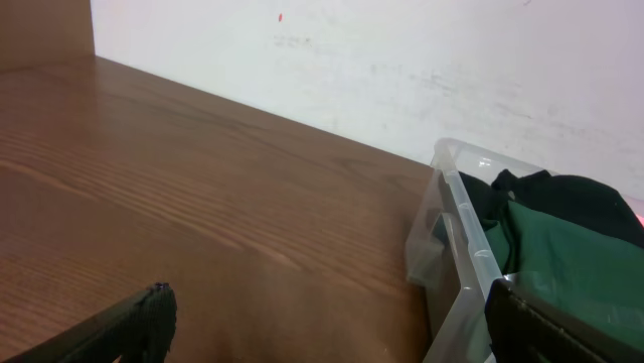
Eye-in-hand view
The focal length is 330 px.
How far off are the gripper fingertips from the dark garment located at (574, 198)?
308 mm
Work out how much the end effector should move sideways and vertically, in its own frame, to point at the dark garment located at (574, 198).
231 mm right; 72 mm down
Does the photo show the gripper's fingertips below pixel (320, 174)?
yes
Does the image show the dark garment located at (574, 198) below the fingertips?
no
